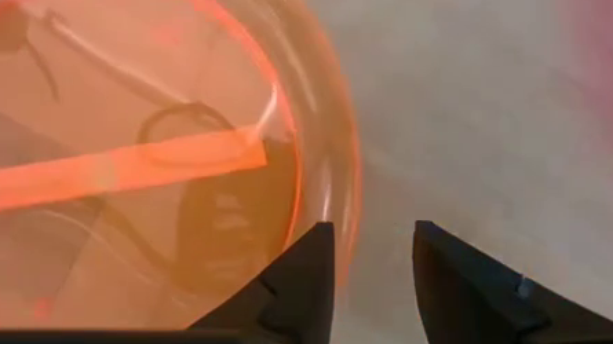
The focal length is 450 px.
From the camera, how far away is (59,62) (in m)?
0.140

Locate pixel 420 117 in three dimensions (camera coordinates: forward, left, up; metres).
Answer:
(0.131, -0.034, 0.016)

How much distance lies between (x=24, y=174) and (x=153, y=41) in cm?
5.8

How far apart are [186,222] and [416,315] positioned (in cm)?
7.5

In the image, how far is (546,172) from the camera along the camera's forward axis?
0.128 metres

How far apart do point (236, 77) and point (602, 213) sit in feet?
0.382

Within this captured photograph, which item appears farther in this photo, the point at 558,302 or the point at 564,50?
the point at 564,50

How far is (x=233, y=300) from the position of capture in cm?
6.7

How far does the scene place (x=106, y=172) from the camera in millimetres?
140

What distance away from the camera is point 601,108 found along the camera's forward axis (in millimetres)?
126

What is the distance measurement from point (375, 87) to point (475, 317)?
0.259ft

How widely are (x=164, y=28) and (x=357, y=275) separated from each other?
0.095 meters

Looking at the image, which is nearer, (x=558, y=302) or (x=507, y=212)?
(x=558, y=302)

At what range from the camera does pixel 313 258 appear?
8.3 cm

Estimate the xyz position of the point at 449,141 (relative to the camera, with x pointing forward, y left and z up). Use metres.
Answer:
(0.130, -0.043, 0.009)

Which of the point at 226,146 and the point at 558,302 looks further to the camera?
the point at 226,146

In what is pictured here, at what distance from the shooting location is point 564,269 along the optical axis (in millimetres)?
129

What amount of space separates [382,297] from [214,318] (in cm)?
8.2

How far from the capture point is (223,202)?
0.449ft

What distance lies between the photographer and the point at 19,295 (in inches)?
5.69

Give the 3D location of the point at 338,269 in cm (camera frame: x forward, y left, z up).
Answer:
(13.5, -1.0, -2.9)
